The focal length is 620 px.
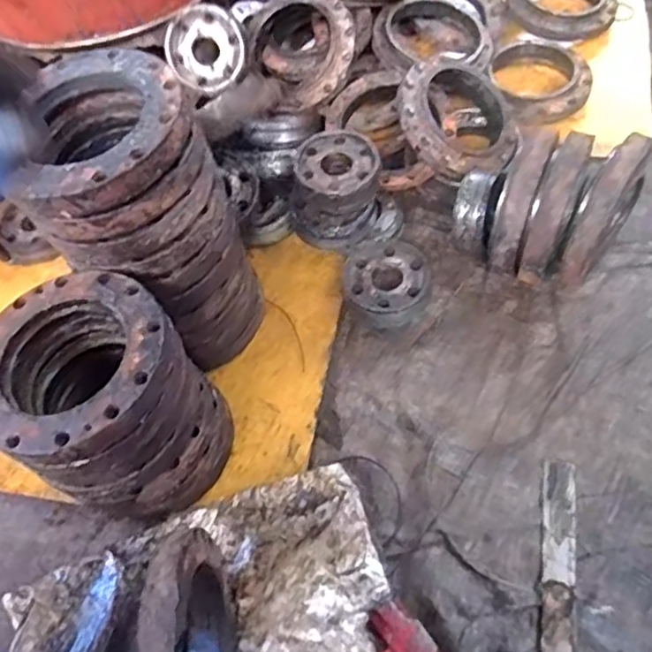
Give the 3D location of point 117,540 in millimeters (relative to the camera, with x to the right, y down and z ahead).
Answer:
(-255, 263, 758)

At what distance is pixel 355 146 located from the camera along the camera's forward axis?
0.891m

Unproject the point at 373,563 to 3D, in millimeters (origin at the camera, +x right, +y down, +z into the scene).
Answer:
(54, 270, 703)

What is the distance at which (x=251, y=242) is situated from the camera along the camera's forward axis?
943 mm

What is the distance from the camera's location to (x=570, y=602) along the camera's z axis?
26.30 inches

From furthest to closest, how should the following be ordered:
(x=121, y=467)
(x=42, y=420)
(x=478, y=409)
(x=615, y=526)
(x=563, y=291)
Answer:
(x=563, y=291) > (x=478, y=409) > (x=615, y=526) > (x=121, y=467) > (x=42, y=420)

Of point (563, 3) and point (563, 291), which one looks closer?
point (563, 291)

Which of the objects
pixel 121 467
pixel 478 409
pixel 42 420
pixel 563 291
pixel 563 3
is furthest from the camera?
pixel 563 3

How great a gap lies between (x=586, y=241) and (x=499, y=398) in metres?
0.222

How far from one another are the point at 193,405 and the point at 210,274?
155 mm

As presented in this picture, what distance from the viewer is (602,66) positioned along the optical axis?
3.642 ft

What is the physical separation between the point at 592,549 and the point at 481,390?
223 mm

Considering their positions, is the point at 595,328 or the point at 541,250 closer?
the point at 541,250

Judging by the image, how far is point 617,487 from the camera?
0.728 meters

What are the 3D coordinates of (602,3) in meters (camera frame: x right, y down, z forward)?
(0.501, -0.583, 1.119)

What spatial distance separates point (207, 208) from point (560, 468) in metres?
0.510

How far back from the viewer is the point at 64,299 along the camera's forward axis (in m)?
0.638

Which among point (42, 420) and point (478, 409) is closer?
point (42, 420)

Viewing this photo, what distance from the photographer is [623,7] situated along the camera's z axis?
3.832 feet

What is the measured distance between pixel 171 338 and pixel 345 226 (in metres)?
0.350

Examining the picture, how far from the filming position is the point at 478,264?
2.958 ft

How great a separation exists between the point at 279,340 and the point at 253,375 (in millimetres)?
63

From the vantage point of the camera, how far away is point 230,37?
36.71 inches
